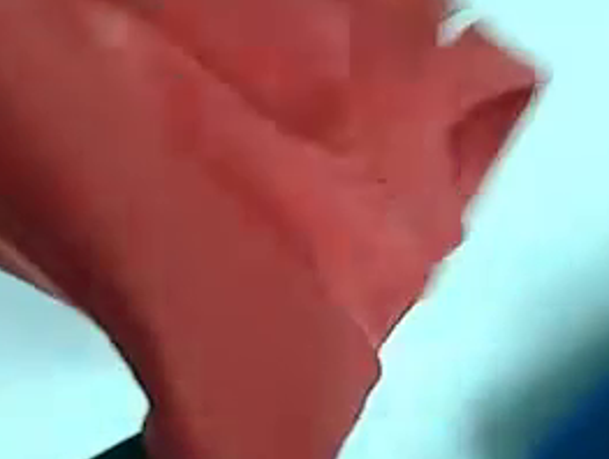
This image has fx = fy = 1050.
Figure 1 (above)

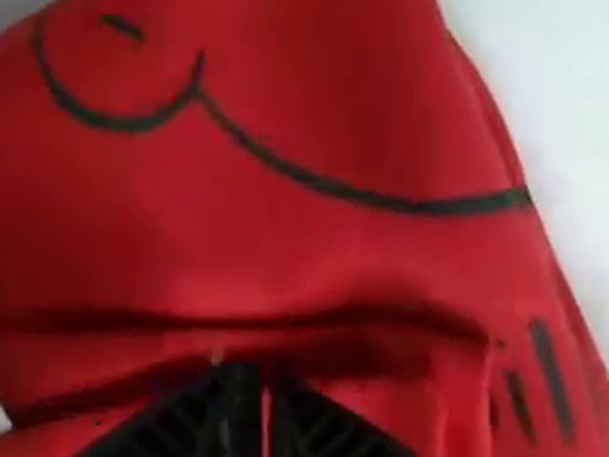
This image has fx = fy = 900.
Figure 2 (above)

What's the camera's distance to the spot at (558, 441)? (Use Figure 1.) Measured from the camera, the spot at (558, 441) is 9.6 in away.
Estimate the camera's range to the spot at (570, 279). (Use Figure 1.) The spot at (570, 279) has a depth from the camera of 10.6 in.
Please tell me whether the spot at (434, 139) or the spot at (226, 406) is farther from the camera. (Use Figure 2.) Between the spot at (226, 406) and the spot at (434, 139), the one that lies farther from the camera is the spot at (434, 139).
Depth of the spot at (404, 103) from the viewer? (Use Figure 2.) The picture puts the spot at (404, 103) at a depth of 5.8 in.
